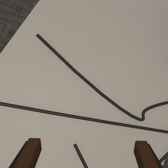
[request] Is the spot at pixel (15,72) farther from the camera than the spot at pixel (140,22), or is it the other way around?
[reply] The spot at pixel (140,22) is farther.
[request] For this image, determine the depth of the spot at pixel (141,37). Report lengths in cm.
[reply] Roughly 19.2 cm.
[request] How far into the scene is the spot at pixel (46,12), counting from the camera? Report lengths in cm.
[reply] Approximately 17.6 cm.
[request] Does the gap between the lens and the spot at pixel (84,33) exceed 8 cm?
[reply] Yes
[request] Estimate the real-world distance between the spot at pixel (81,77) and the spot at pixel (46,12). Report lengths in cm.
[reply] Best guess: 7.9 cm.
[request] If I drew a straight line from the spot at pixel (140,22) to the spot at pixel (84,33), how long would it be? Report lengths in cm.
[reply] Just about 7.2 cm.
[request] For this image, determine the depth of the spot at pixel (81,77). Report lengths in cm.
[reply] About 16.8 cm from the camera.
